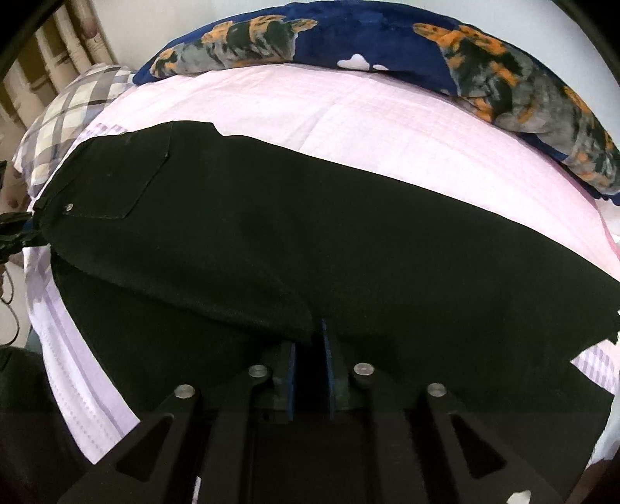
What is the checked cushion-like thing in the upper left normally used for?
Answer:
It looks like a pillow, which is normally used to rest your head on.
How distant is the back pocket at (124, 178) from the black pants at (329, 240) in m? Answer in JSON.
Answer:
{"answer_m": 0.222}
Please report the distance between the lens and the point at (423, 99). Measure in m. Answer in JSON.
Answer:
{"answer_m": 0.233}
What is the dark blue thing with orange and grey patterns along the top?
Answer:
It looks like a folded or rolled-up fuzzy blanket.
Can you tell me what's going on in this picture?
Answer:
A gripper reaches over a pair of black pants spread out on a pale pink and white covering, with a patterned blue bundle behind them.
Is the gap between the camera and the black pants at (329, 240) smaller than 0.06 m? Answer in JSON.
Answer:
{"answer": false}
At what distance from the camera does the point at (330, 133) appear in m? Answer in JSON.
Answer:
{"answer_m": 0.208}
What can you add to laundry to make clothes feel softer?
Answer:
Fabric softener
